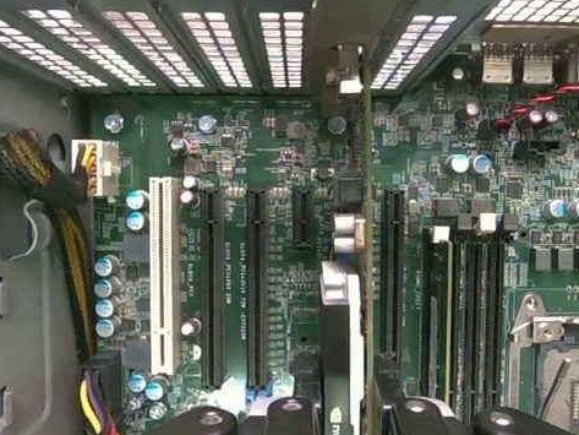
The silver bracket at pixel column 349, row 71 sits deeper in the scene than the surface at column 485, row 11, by 4.4 cm.
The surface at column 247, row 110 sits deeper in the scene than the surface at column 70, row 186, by 5.5 cm.
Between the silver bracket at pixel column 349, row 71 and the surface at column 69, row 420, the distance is 19.1 cm.
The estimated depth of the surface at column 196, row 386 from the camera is 22.7 cm.
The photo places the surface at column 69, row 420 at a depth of 21.6 cm.
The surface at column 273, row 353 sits 22.6 cm from the camera.
